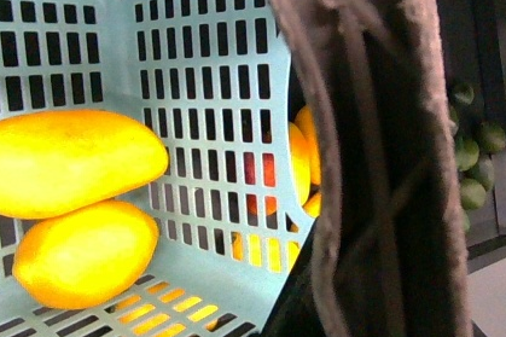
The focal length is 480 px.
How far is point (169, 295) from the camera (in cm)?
30.5
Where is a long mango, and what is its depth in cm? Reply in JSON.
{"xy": [57, 163], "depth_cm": 26.1}
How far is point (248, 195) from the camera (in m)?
0.303
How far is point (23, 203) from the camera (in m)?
0.256
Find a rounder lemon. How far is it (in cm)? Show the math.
Pixel: (85, 251)
Edge pixels: (72, 212), (102, 304)
Size in pixels = sqrt((102 - 72)^2 + (304 - 212)^2) = 97 px
True size ≈ 5.8 cm
Depth = focal length * true size / size in pixels = 480 * 5.8 / 97 = 28.7 cm
